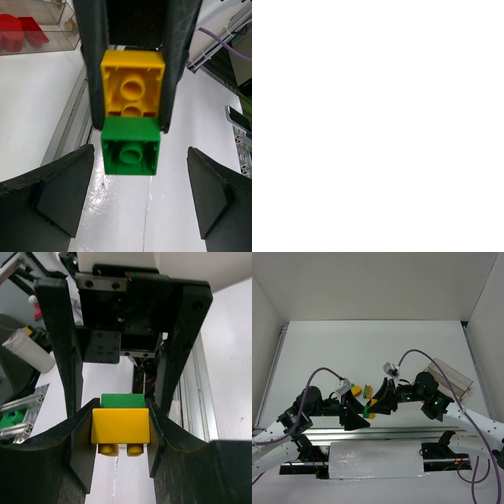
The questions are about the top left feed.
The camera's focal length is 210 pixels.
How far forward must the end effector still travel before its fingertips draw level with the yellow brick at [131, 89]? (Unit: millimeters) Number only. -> 6
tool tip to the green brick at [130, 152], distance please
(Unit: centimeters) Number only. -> 2.4
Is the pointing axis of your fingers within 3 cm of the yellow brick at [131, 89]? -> no
